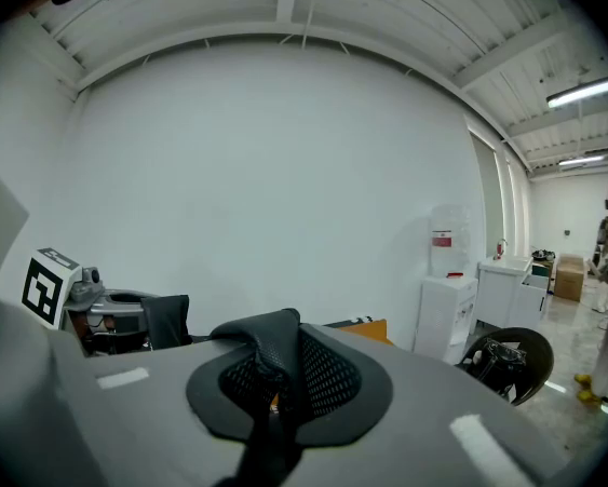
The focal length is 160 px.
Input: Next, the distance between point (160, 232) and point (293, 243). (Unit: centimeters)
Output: ~74.1 centimeters
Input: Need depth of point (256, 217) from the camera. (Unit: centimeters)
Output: ~81.6 centimeters
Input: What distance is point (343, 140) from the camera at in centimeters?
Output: ~91.0 centimeters
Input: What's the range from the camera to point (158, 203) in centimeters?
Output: ~70.7 centimeters
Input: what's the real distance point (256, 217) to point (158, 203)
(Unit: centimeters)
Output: ~57.8 centimeters
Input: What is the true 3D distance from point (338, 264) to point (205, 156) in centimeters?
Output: ~96.0 centimeters
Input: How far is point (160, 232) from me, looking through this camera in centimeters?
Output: ~71.2 centimeters
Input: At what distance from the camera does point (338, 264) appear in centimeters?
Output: ~90.8 centimeters
